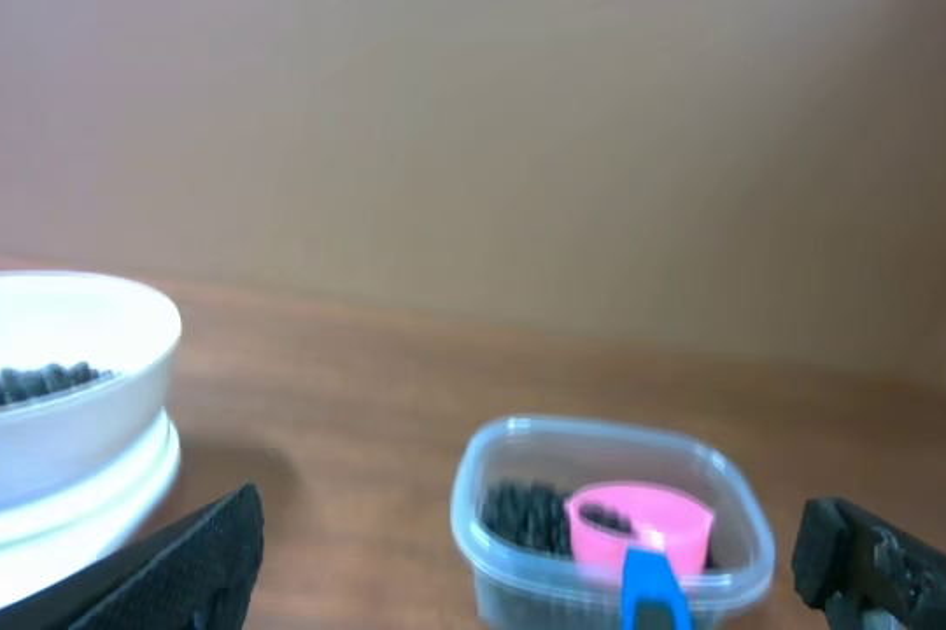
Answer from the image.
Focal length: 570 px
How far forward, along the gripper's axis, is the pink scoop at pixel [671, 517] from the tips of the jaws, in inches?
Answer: ~6.7in
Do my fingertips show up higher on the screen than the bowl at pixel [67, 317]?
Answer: no
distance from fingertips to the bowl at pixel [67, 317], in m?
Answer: ~0.401m
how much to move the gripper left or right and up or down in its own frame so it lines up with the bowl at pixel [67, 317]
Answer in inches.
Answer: 11.9in to the left, then 3.1in down
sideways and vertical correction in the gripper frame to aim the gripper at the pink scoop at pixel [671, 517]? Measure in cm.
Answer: 7.3cm to the right, then 16.4cm down
